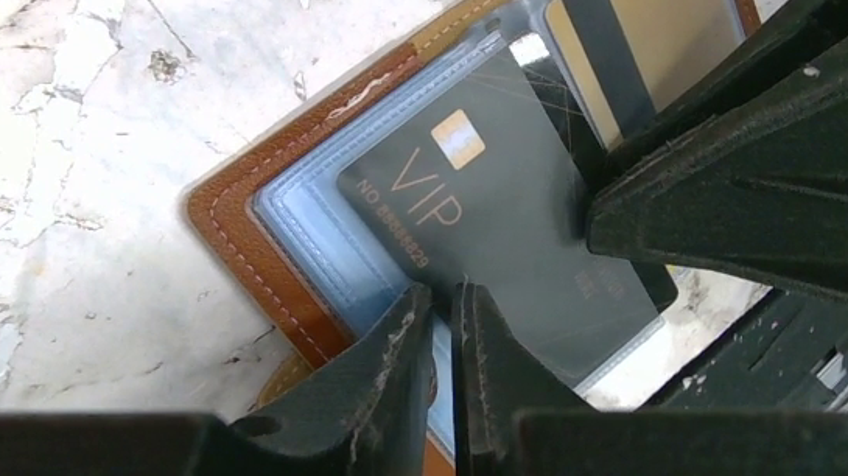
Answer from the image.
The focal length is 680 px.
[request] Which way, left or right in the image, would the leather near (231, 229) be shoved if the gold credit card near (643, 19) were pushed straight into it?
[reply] Left.
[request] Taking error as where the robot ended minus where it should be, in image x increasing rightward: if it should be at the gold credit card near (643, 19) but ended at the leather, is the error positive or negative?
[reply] Negative.
